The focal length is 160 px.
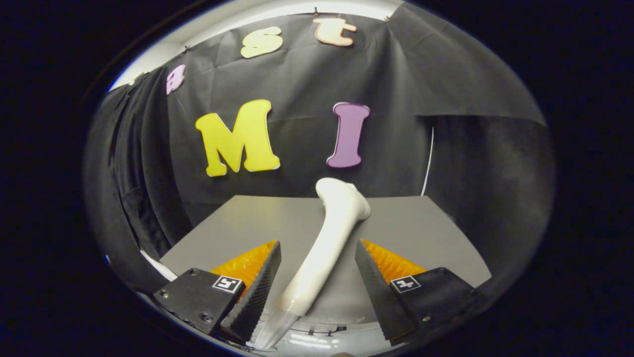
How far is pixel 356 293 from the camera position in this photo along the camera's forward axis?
118mm

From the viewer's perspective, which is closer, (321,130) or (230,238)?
(230,238)

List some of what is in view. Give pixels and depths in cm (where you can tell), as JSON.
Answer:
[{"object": "garment steamer", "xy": [327, 237]}, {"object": "worktop", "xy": [421, 232], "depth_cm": 19.0}, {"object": "thin white cord", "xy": [430, 158]}]

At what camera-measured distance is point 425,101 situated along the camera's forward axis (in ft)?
1.242

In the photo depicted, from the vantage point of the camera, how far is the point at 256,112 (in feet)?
1.662

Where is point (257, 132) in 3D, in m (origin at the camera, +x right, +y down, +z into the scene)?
(-0.237, -0.207, 0.536)

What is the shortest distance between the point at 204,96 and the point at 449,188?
104.2 centimetres

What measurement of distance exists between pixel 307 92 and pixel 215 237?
0.563m

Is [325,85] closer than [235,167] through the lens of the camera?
Yes

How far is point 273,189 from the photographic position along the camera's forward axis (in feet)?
2.059

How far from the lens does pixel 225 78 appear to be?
430 millimetres

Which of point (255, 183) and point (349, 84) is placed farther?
point (255, 183)

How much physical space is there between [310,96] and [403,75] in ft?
1.219

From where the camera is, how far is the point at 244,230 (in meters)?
0.232

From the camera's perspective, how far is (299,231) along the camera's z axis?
22.8cm

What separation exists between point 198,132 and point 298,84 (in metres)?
0.480

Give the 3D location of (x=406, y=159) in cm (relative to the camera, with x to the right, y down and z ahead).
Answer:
(32.5, -9.1, 54.2)

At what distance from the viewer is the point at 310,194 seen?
647mm
